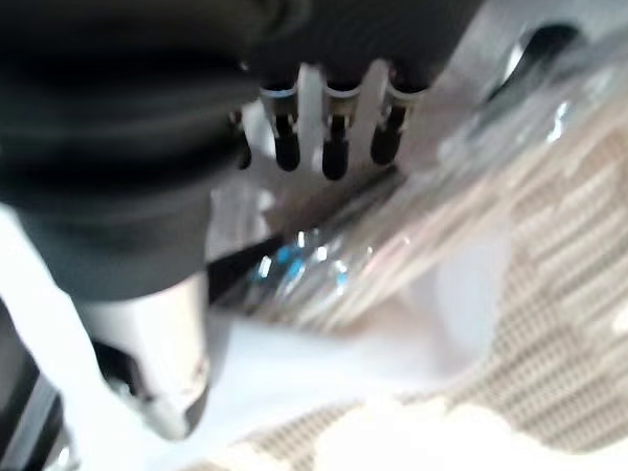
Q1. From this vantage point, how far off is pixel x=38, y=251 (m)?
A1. 0.065 meters

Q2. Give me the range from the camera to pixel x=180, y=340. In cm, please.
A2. 9.2 centimeters

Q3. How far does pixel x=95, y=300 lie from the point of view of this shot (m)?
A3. 0.075 meters

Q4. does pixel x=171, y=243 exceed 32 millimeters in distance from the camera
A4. Yes

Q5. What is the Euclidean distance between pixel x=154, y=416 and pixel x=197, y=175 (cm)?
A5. 8.8 centimeters

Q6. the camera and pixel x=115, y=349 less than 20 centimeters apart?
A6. Yes

